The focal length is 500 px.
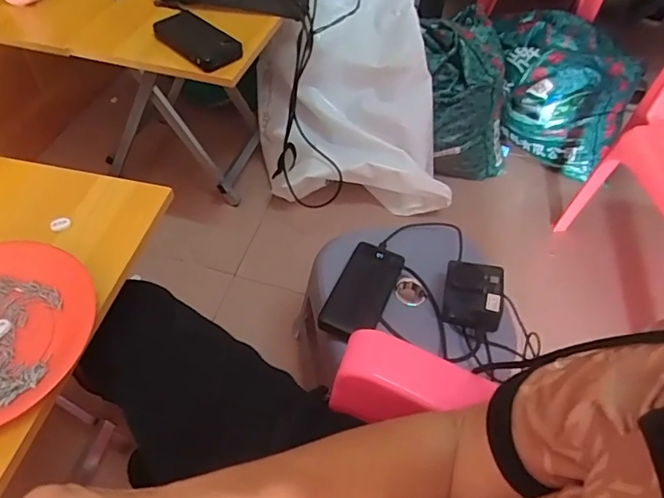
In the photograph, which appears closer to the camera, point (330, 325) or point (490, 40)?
point (330, 325)

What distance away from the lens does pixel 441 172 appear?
1.24 m

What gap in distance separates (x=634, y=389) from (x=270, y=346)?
0.91m

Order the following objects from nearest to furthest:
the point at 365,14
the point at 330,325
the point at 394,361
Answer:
the point at 394,361 → the point at 330,325 → the point at 365,14

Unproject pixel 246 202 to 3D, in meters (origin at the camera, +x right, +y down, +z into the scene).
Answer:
(-0.212, -0.116, 1.194)

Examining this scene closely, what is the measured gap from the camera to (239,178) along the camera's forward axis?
1.19m

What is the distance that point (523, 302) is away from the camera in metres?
1.21

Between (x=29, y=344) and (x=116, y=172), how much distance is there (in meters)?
0.83

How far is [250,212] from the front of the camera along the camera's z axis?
118.9 centimetres

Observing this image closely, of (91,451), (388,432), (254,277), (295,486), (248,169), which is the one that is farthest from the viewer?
(248,169)

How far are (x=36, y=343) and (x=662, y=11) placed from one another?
1.77 m

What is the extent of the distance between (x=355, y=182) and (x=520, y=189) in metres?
0.41

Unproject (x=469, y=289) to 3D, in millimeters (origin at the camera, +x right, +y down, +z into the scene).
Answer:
(173, 50, 676)

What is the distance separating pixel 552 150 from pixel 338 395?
94.8cm

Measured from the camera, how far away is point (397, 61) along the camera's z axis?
3.354 feet

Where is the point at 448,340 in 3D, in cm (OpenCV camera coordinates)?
(15.0, 12.0, 69.4)

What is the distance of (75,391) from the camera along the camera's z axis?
2.503 ft

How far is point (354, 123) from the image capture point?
45.08 inches

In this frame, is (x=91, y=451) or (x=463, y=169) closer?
(x=91, y=451)

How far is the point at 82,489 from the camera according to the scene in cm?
28.1

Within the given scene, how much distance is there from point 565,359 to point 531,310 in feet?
2.97

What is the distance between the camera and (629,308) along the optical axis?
45.27 inches

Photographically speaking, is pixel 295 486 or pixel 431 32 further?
pixel 431 32
